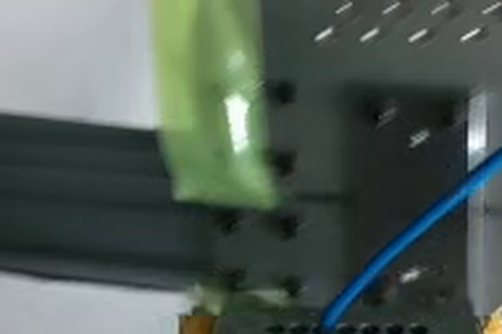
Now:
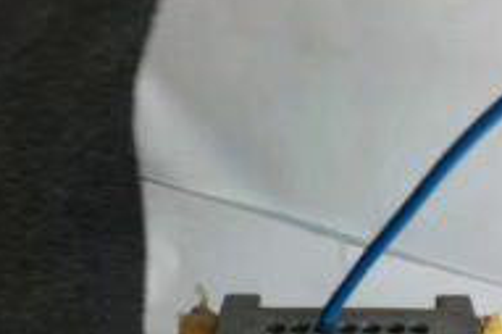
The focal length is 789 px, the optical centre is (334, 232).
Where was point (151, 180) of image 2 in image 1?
out of view
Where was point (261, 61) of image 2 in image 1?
out of view
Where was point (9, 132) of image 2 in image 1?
out of view
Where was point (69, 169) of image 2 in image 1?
out of view
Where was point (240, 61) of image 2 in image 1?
out of view
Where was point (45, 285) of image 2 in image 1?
out of view
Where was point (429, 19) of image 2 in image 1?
out of view
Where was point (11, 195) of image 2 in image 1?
out of view
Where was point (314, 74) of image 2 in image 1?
out of view
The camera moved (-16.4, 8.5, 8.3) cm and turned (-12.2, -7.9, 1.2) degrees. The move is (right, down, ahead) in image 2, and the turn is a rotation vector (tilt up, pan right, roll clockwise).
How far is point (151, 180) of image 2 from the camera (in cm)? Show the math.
Same point in image 1: out of view, so can't triangulate
Depth ≈ 53.1 cm
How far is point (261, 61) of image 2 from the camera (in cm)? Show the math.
Same point in image 1: out of view, so can't triangulate
Depth ≈ 44.6 cm
